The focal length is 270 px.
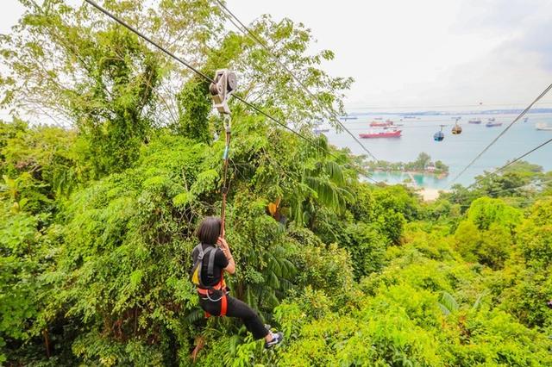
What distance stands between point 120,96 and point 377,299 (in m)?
5.47

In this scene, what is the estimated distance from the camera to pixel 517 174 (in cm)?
4097

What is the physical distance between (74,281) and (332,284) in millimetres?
4835

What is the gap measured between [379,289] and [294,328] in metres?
2.18

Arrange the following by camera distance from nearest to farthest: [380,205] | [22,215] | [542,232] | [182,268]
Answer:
[182,268] → [22,215] → [542,232] → [380,205]

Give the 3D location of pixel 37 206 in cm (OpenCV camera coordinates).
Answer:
(-651, 62, 729)

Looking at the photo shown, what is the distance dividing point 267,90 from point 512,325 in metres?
5.93

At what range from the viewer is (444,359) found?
10.2 ft

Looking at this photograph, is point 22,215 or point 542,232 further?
point 542,232

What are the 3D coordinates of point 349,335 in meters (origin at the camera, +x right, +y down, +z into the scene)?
(0.93, 1.92, 3.37)

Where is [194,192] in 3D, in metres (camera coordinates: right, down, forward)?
(-1.24, 0.14, 4.08)

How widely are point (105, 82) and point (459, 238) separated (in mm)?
18492

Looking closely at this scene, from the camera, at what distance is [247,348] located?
3471 mm

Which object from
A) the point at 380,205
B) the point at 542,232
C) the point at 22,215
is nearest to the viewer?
the point at 22,215

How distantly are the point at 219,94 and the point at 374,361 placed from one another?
3096 millimetres

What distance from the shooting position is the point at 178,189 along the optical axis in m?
4.06

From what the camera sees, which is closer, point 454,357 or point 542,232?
point 454,357

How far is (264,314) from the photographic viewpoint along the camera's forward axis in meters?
5.21

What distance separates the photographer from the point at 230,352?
389cm

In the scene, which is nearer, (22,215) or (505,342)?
(505,342)

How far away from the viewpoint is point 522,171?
44.6 meters

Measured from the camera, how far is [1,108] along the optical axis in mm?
5316

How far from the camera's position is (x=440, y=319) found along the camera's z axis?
3.80 m
